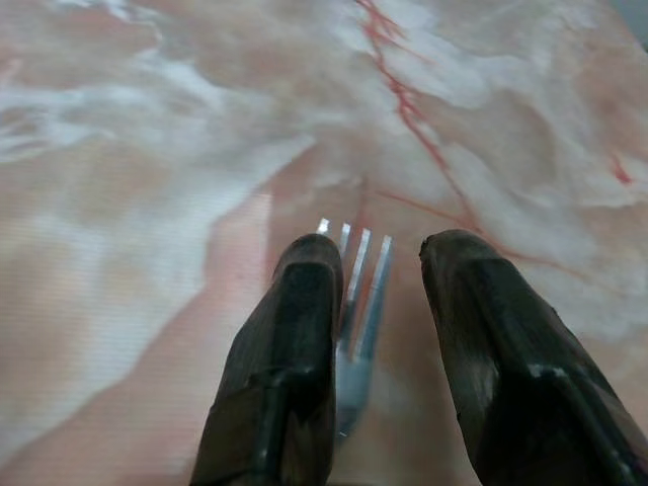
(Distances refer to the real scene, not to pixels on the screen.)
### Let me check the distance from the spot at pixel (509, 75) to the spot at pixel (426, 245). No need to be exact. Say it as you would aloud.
Sixteen centimetres.

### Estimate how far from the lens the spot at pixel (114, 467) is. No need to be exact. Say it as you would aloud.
Nine centimetres.

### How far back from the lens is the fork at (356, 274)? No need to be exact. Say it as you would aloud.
Twelve centimetres.

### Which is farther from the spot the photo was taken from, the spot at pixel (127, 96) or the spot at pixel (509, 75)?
The spot at pixel (509, 75).

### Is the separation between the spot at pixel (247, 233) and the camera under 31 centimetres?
Yep.

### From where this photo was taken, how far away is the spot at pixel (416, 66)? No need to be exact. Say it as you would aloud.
Twenty centimetres.

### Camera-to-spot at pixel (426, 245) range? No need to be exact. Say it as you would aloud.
Eleven centimetres.

